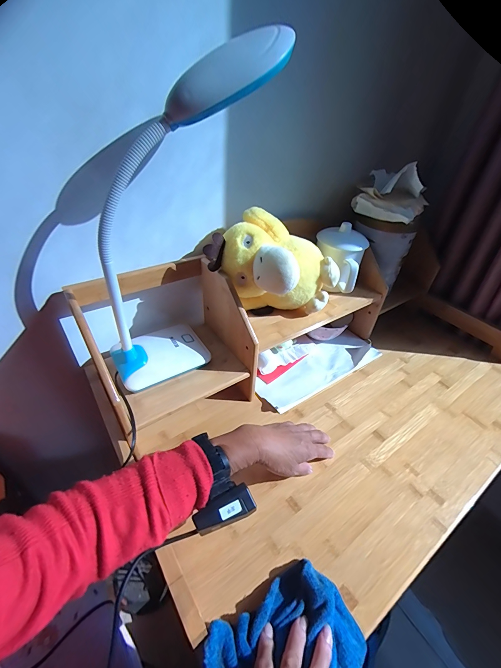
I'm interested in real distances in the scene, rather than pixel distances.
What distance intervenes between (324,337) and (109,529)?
513 mm

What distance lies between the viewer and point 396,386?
1.987 ft

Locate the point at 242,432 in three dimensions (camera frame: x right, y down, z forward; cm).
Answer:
(-1.1, 12.7, 38.2)

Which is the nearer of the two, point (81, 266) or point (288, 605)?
point (288, 605)

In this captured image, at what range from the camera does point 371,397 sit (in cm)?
57.6

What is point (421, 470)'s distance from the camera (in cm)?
47.0

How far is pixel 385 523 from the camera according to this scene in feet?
1.334

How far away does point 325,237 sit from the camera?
22.57 inches

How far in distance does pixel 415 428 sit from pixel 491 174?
1.840ft

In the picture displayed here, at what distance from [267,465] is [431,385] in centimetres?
42.7

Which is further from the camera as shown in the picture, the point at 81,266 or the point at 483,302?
the point at 483,302

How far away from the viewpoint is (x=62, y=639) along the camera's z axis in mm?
422

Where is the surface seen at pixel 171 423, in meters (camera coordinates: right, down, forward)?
(-0.136, 0.155, 0.504)

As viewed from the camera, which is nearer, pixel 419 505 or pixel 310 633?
pixel 310 633

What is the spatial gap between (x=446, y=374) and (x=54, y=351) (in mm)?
759

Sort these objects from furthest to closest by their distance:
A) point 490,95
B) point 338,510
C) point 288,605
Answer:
point 490,95 → point 338,510 → point 288,605

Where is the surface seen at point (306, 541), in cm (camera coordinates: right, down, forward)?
(7.1, 26.8, 38.2)

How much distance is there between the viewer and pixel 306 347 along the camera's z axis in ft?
2.164

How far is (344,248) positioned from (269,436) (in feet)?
1.213

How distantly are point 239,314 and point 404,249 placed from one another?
412 mm

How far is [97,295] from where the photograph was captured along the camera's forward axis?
43.6 cm

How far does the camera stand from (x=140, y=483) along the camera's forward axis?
0.311 meters

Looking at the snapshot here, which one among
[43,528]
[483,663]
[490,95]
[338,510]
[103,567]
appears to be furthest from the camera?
[483,663]
